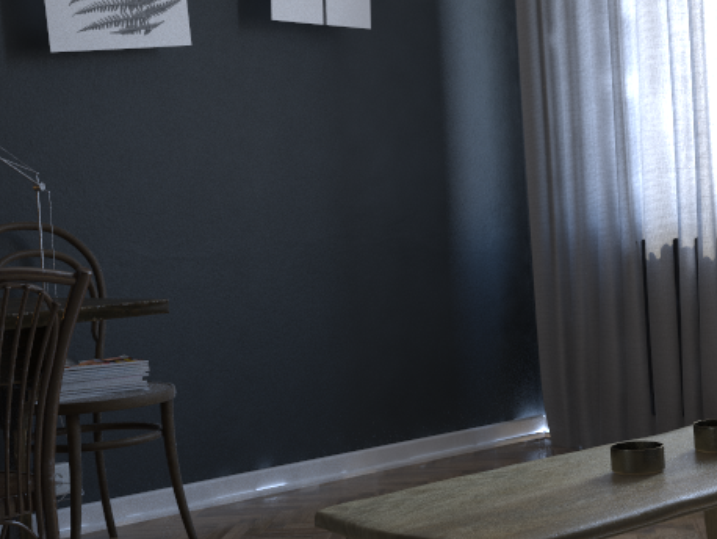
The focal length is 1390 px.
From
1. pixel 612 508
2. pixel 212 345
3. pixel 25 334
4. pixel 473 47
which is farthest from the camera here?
pixel 473 47

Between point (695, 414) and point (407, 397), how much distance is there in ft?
3.36

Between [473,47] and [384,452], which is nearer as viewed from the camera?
[384,452]

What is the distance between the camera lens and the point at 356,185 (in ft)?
15.8

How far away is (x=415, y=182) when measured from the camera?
4.96 metres

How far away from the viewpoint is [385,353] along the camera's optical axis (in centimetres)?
487

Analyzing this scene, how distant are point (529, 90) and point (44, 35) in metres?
1.77

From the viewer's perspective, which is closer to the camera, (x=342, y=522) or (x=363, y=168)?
(x=342, y=522)

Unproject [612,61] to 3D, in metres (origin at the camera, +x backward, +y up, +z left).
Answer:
(-4.67, 0.71, -0.86)

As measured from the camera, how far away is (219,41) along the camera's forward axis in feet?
14.7

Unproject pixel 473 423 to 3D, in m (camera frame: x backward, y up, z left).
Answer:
(-5.12, -0.57, -0.43)

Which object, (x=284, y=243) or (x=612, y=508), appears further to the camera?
(x=284, y=243)

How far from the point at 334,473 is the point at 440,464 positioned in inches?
15.6

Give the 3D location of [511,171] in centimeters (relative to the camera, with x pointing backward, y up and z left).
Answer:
(-525, 37, -58)

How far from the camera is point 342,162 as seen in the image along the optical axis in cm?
477

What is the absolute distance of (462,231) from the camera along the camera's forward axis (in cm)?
510

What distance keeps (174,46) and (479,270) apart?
1.46m

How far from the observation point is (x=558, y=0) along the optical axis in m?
4.85

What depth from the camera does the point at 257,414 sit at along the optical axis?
4550 mm

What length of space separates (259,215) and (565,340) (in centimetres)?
122

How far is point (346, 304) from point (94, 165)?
1030 millimetres

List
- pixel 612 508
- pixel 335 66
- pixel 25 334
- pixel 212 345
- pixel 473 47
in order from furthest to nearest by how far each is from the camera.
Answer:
pixel 473 47 > pixel 335 66 > pixel 212 345 > pixel 25 334 > pixel 612 508

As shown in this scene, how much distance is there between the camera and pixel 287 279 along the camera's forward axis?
4627mm
